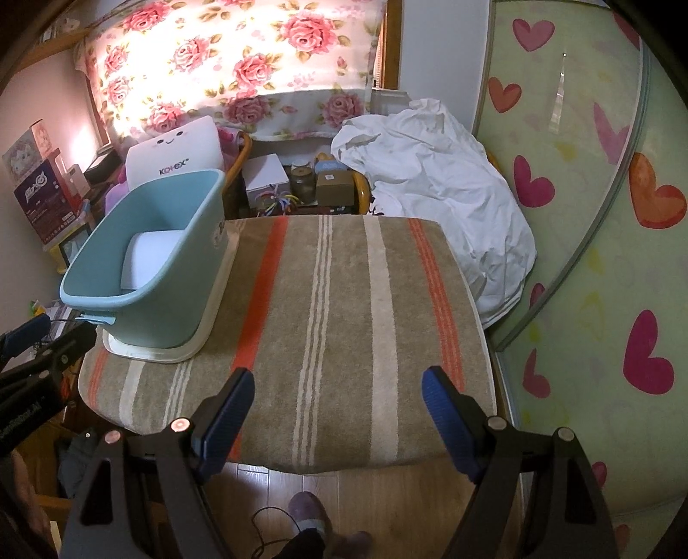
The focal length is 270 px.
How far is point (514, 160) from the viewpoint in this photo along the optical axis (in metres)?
0.78

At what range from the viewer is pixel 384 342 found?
409mm

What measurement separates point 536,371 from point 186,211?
4.017 ft

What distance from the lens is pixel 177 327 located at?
0.36 m

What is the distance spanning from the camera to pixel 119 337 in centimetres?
33.4

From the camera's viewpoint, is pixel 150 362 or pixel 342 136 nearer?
pixel 150 362

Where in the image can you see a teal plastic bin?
(181, 274)

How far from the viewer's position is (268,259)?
0.53 m

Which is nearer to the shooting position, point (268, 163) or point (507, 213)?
point (507, 213)

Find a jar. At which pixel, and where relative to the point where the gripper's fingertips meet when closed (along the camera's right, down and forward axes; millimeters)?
(301, 180), offset (-162, -539, 916)

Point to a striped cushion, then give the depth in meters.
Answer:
(344,322), 0.433 meters

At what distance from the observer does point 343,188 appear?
983 mm

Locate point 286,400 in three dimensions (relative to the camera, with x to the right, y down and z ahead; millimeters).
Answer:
(-74, 145, 351)

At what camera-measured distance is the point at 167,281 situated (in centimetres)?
28.8

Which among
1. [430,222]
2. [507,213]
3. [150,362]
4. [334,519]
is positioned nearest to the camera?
[150,362]

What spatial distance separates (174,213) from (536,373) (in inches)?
49.35

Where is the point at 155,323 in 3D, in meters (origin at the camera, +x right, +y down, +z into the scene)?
(-0.263, 0.036, 0.312)

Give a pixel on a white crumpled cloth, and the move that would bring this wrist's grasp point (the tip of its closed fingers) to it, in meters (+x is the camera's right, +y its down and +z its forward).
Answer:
(430, 180), offset (0.301, -0.426, 0.649)

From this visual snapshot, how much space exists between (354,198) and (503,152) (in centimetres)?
69.0

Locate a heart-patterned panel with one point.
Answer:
(602, 215)

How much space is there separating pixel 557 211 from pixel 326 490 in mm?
1333

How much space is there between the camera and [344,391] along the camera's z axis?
1.182 ft
